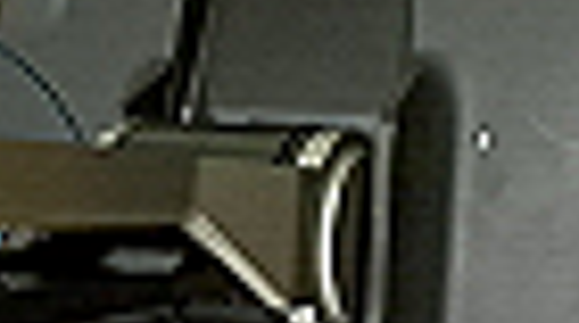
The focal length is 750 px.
less depth (the spot at (467, 111) vs the spot at (161, 4)) - The spot at (467, 111)
the spot at (86, 12) farther than the spot at (541, 128) by - 18.3 cm
camera depth of the spot at (392, 186) - 45.6 cm
the spot at (558, 211) distance from the spot at (86, 12) - 40.9 cm
camera depth of the spot at (169, 244) - 37.4 cm
Euclidean distance the spot at (467, 111) to the spot at (541, 128) - 4.5 cm
the spot at (558, 211) z distance from camera - 43.4 cm
